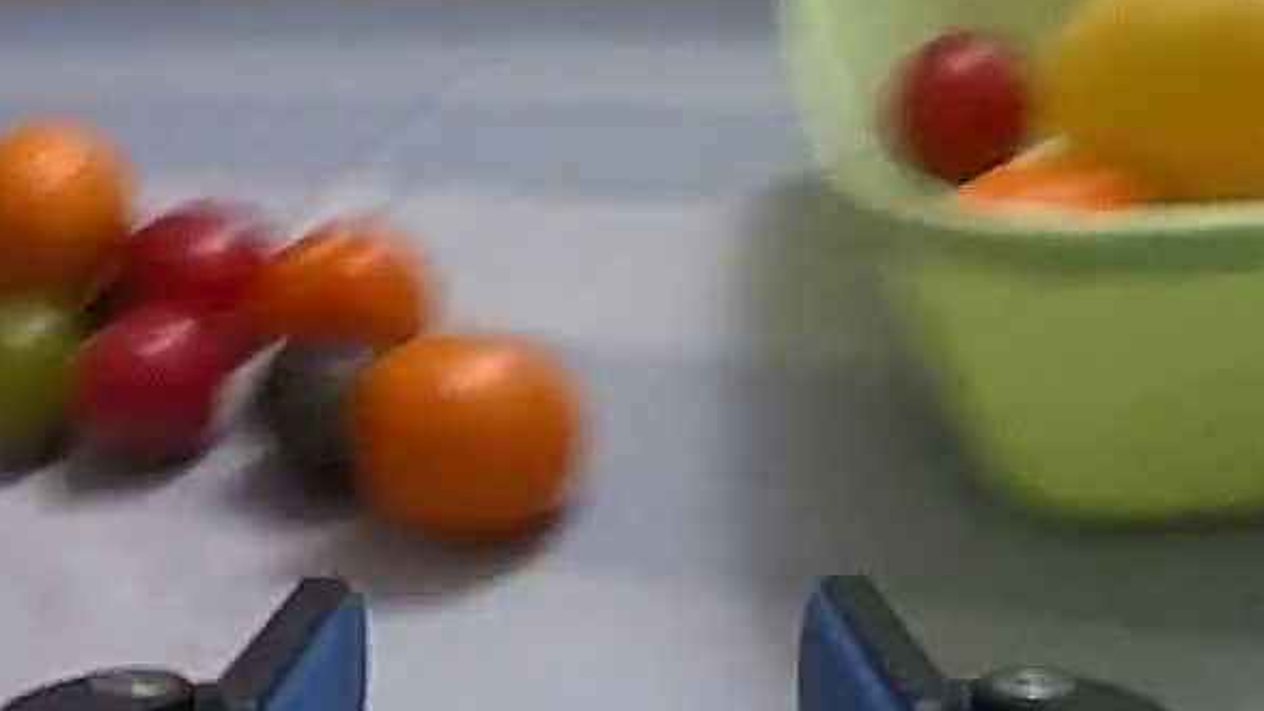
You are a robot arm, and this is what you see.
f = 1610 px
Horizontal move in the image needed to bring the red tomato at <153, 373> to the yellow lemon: right.
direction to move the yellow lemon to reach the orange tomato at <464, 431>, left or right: left
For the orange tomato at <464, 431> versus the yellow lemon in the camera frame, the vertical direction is down.
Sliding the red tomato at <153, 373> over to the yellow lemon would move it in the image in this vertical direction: up.
